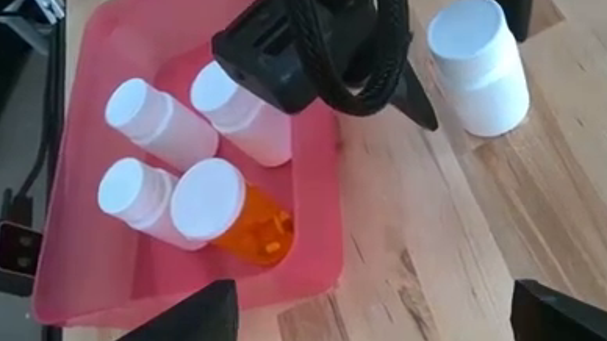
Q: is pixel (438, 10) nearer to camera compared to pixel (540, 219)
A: No
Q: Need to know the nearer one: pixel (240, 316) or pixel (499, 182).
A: pixel (499, 182)
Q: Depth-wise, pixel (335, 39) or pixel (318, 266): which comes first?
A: pixel (335, 39)
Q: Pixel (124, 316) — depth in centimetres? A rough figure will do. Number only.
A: 28
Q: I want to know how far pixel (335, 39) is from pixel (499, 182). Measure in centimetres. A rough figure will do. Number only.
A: 13
